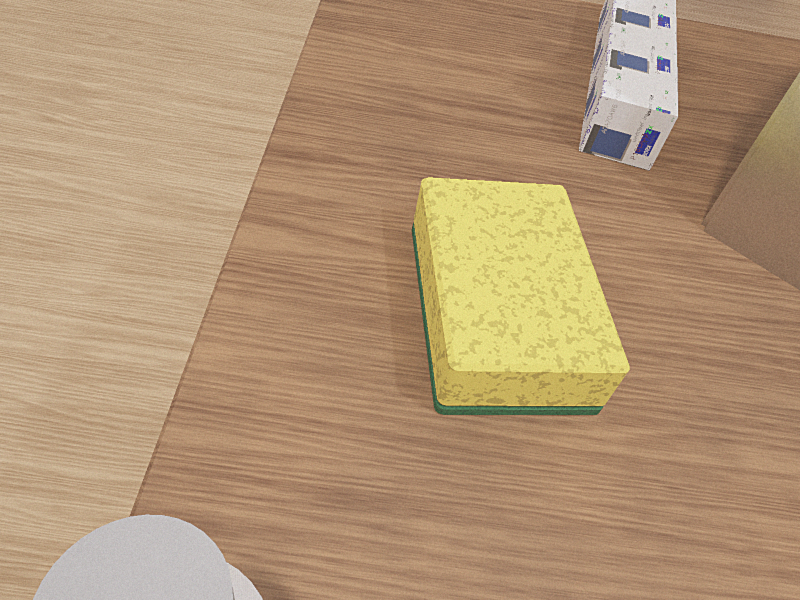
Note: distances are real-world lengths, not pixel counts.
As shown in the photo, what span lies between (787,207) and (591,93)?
14.2 centimetres

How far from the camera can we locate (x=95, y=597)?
0.102m

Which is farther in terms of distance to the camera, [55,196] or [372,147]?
[55,196]

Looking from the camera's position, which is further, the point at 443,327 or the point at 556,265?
the point at 556,265

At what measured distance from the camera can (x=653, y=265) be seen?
33.6 cm

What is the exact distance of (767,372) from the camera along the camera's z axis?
299mm

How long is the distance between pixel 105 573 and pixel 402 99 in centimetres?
34.5

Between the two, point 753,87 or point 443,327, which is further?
point 753,87

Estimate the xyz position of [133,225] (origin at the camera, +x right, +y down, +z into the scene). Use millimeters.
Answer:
(-493, -138, 1224)

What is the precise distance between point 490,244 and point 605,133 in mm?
146

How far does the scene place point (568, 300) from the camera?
26.5 cm

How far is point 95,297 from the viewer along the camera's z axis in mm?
1106

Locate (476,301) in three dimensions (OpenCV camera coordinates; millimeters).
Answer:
(30, 1, 258)

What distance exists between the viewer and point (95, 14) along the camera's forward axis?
167.9 cm

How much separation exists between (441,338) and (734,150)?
0.277 m

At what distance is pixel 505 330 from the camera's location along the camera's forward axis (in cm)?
25.0

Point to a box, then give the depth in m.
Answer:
(632, 82), 0.377 m

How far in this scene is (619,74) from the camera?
381mm
